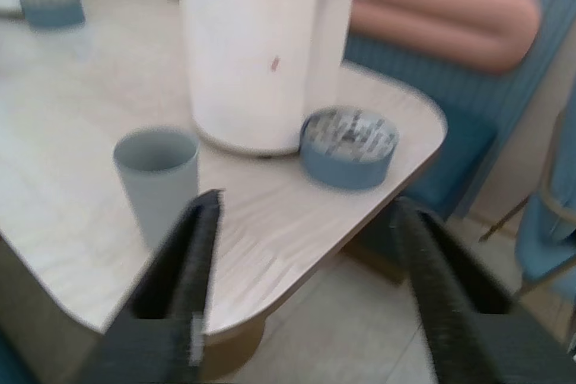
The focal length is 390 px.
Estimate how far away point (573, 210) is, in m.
0.754
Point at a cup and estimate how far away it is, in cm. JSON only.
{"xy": [156, 152], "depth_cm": 40.0}
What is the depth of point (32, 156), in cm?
56.7
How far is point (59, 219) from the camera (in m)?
0.474
